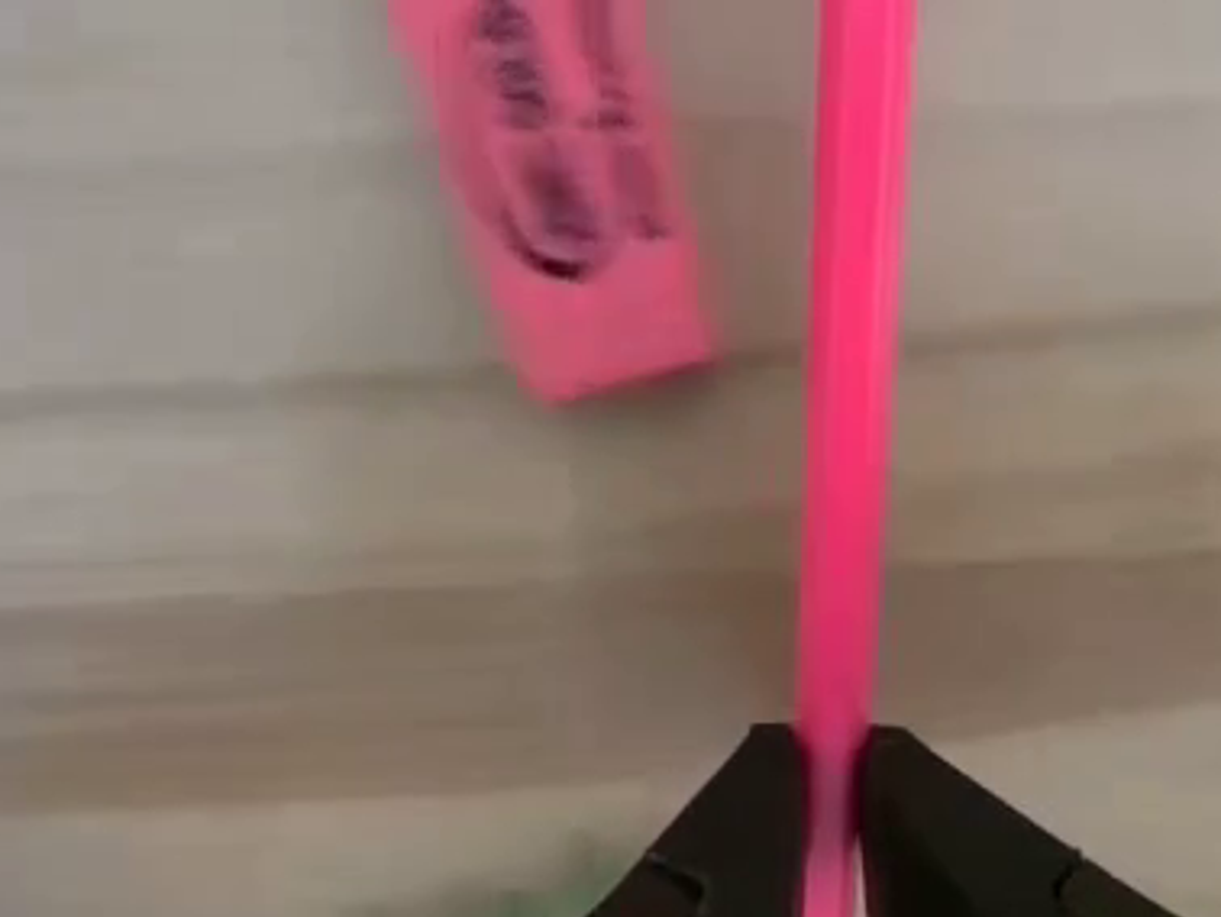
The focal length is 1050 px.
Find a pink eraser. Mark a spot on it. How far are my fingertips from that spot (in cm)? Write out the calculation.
Where the fingertips would meet: at (838, 767), depth ≈ 10.9 cm
Pink eraser: at (544, 95), depth ≈ 9.5 cm
Ahead = object depth - fingertip depth = 9.5 - 10.9 = -1.4 cm
Right of the fingertips ≈ -2.8 cm
Down from the fingertips ≈ -6.3 cm
Total distance = √(ahead² + right² + down²) = √((-1.4)² + (-2.8)² + (-6.3)²) = 7.0 cm
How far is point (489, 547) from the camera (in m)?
0.118
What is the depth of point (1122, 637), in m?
0.123
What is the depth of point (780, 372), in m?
0.110
